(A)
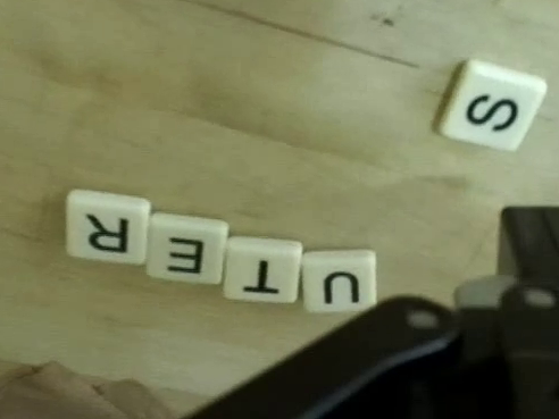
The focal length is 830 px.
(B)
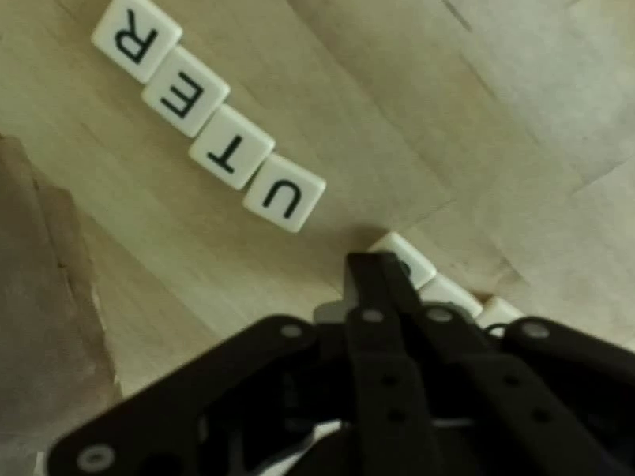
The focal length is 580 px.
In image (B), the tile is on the left.
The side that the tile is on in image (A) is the right.
